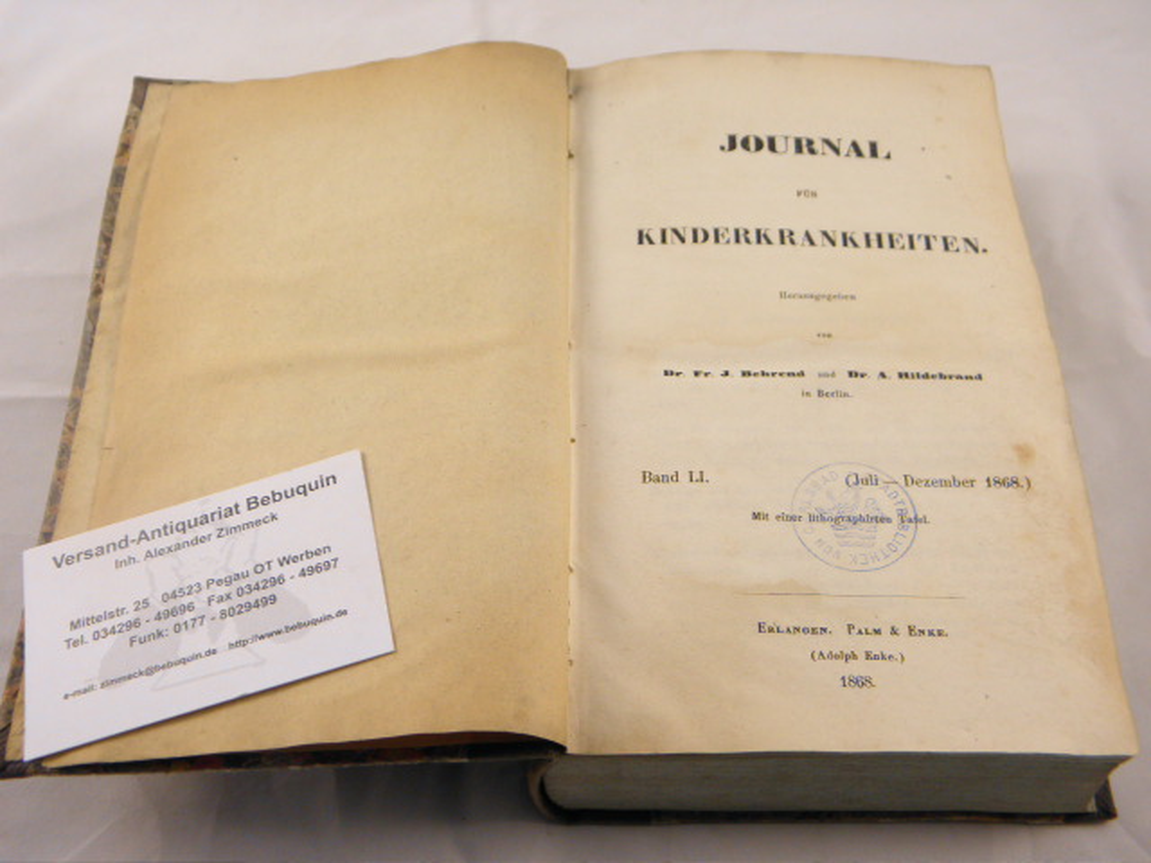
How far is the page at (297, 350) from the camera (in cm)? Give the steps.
Edges: (310, 74), (310, 744)
Real size ≈ 16.8 cm
Size in the image = 744 − 74 = 670 px
Focal length ≈ 1460 px
Distance from the camera = focal length × real size ÷ size in the image = 1460 × 16.8 ÷ 670 = 36.6 cm
